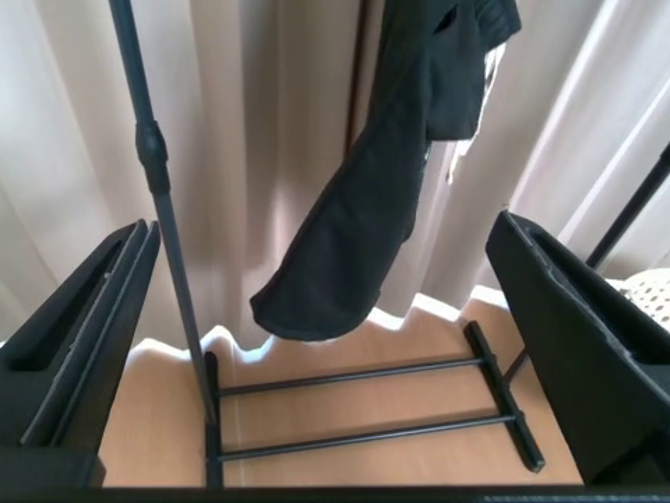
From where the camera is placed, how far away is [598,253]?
123.1cm

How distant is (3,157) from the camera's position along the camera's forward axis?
2.257 ft

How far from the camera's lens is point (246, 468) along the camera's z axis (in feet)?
3.524

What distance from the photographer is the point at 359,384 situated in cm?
125.8

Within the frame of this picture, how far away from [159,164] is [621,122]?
88.1 centimetres

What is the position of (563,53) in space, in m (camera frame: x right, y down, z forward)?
(0.382, -0.334, 0.801)

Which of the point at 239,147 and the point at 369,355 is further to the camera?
the point at 369,355

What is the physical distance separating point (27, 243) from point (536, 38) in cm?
99.8

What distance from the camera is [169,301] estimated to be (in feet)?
3.584

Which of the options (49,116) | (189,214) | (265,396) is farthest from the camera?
(265,396)

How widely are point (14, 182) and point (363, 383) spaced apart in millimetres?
962

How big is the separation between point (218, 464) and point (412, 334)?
66.5 cm

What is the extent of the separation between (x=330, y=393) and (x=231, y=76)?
0.862 meters

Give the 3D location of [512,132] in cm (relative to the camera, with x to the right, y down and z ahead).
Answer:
(34.3, -23.2, 91.7)

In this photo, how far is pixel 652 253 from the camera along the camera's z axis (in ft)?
4.103

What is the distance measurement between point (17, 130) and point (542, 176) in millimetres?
1006

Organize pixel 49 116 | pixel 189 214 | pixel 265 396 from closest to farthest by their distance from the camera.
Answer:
pixel 49 116, pixel 189 214, pixel 265 396

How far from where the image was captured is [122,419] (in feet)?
3.723

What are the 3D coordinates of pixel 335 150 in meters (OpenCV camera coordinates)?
(-0.001, -0.191, 0.861)

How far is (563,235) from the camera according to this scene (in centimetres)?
117.3

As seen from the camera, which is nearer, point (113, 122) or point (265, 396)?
point (113, 122)

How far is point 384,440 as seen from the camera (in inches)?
45.59

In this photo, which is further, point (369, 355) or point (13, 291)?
point (369, 355)
